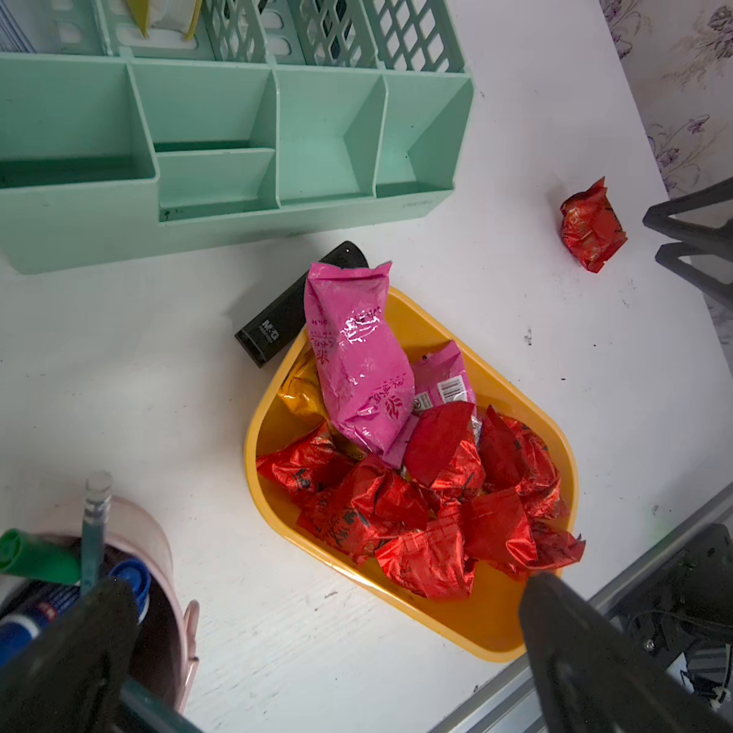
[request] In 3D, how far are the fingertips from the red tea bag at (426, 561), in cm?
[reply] 17.2
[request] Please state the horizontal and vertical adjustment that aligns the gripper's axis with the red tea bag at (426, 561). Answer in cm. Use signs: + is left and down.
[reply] [-5.6, 12.3]
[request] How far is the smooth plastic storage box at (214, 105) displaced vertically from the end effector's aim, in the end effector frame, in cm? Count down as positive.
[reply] -10.6
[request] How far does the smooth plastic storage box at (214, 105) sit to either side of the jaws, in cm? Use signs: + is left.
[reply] 7.4
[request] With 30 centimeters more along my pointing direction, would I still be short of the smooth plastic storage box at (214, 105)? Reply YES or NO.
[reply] NO
